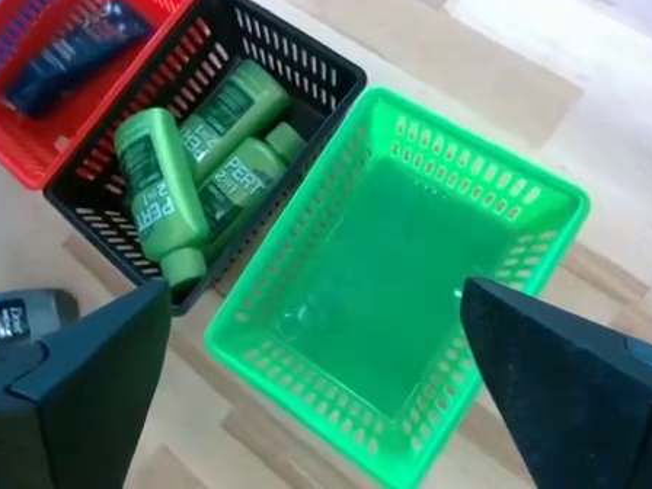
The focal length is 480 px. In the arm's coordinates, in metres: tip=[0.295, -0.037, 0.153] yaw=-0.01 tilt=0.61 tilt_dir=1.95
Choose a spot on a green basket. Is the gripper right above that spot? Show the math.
Green basket: pixel (504, 184)
Where the gripper would land: (377, 316)
Error right in the image ≈ 0.065 m
Error up in the image ≈ 0.062 m
Image right, in the arm's axes = (cos(yaw), sin(yaw)) = (cos(-0.01), sin(-0.01)) = (1.000, -0.010)
Image up, in the arm's axes = (-sin(yaw), cos(yaw)) = (0.010, 1.000)
Move = error right × image right + error up × image up = 0.065 × (1.000, -0.010) + 0.062 × (0.010, 1.000) = (0.066, 0.061) m
Target = tip + move = (0.295, -0.037) + (0.066, 0.061) = (0.361, 0.024) m
Distance to move = √(0.066² + 0.061²) = 0.090 m
Lined up (within 0.02 m)? 0.090 ≥ 0.02, so no
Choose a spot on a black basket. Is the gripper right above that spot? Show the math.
Black basket: pixel (300, 53)
Where the gripper would land: (377, 316)
Error right in the image ≈ -0.032 m
Error up in the image ≈ 0.139 m
Image right, in the arm's axes = (cos(yaw), sin(yaw)) = (cos(-0.01), sin(-0.01)) = (1.000, -0.010)
Image up, in the arm's axes = (-sin(yaw), cos(yaw)) = (0.010, 1.000)
Move = error right × image right + error up × image up = -0.032 × (1.000, -0.010) + 0.139 × (0.010, 1.000) = (-0.031, 0.139) m
Target = tip + move = (0.295, -0.037) + (-0.031, 0.139) = (0.264, 0.102) m
Distance to move = √((-0.031)² + 0.139²) = 0.142 m
Lined up (within 0.02 m)? 0.142 ≥ 0.02, so no
